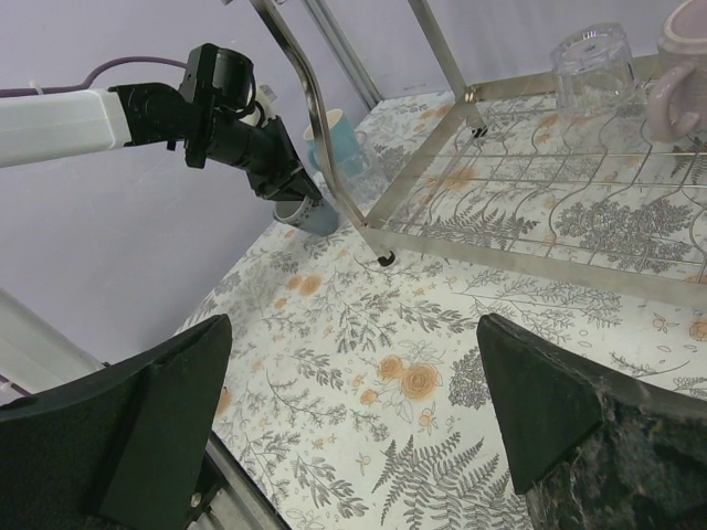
quick one: in the image, would the floral cloth at (355, 414) go down or up to get to the pale lilac mug at (681, 88)? Return JSON. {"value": "up"}
Across the image, toward the floral cloth at (355, 414), which way does the pale lilac mug at (681, 88) need to go? Left or right? Return JSON. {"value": "left"}
